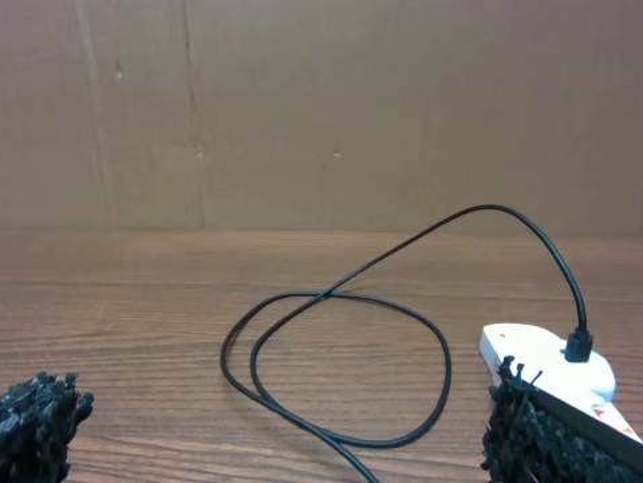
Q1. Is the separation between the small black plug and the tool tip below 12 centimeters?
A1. no

